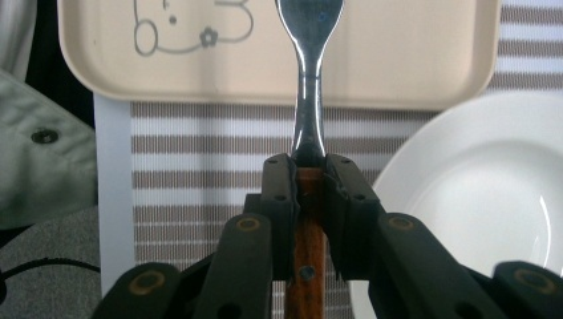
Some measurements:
The range from the camera to the point at (534, 59) is twenty-one centimetres.
The range from the camera to the point at (392, 43) is twenty centimetres.
The range from the camera to the point at (347, 112) is twenty centimetres.
The range from the camera to the point at (410, 126) is twenty-one centimetres.
The range from the camera to the point at (547, 96) is seventeen centimetres.
The range from the camera to the point at (137, 125) is eighteen centimetres.
The distance from the camera to the point at (118, 113) comes out to eighteen centimetres.
